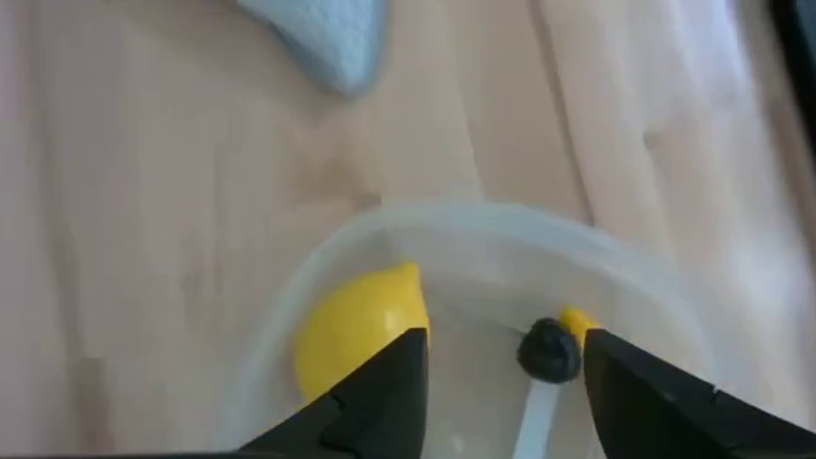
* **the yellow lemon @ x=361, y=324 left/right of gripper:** left
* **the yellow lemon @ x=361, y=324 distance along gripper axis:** 42 mm
